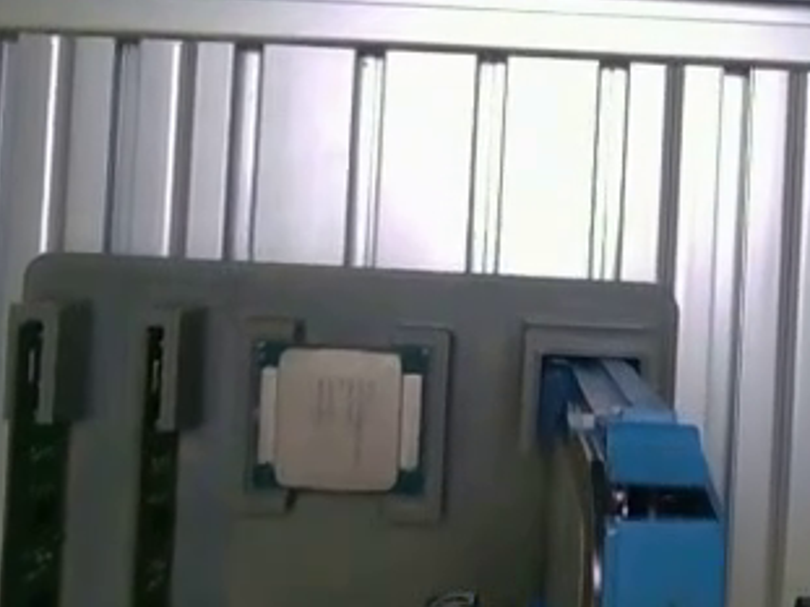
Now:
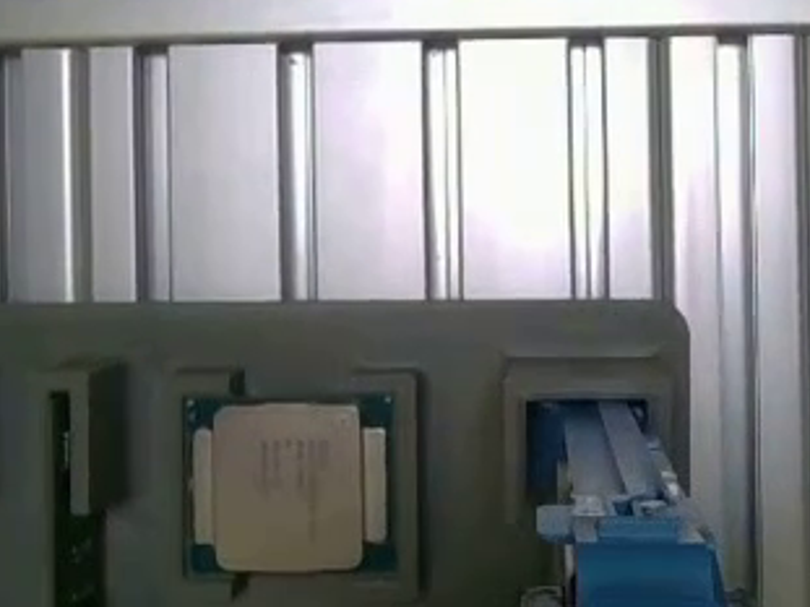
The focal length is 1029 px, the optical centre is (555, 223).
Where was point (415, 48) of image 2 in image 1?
[471, 60]
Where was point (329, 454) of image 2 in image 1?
[374, 394]
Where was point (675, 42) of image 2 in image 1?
[689, 71]
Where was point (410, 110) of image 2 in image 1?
[462, 112]
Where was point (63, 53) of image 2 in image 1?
[176, 45]
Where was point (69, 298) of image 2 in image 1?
[164, 253]
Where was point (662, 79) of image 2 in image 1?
[676, 101]
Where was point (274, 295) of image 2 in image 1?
[338, 261]
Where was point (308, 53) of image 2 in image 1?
[381, 58]
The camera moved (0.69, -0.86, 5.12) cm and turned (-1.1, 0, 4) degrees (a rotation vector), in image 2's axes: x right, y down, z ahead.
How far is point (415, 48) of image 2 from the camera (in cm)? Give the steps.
Match in image 1: (471, 60)
Lens distortion: small
With the camera's turn undone = (471, 60) rotated by (1.1, 0, -4) degrees = (459, 46)
Parallax in x = 459 - 415 = 44 px
Pixels from centre = 459 - 555 = -96 px
Depth = (focal length * move right - pixels from centre * move ahead) / parallax = (1029 * 0.69 - (-96) * 5.12) / 44 = (710.01 - (-491.52)) / 44 = 1201.53 / 44 = 27.3 cm
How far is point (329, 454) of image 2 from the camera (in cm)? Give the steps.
Match in image 1: (374, 394)
Lens distortion: small
With the camera's turn undone = (374, 394) rotated by (1.1, 0, -4) degrees = (386, 386)
Parallax in y = 386 - 454 = -68 px
Pixels from centre = 386 - 223 = 163 px
Depth = (focal length * move down - pixels from centre * move ahead) / parallax = (1029 * (-0.86) - 163 * 5.12) / (-68) = (-884.94 - 834.56) / (-68) = -1719.5 / (-68) = 25.3 cm
